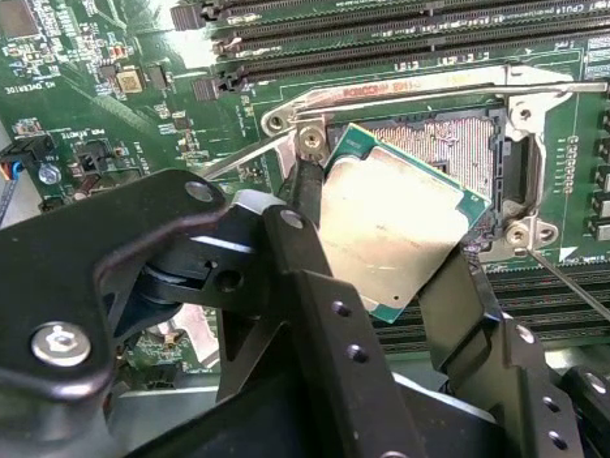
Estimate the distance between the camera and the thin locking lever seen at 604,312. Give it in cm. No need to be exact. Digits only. 20
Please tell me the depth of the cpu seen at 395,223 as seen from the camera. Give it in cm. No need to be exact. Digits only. 14
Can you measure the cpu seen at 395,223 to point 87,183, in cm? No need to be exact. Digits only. 11
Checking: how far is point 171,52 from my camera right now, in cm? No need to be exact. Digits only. 17
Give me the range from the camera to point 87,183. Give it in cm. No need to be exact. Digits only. 19
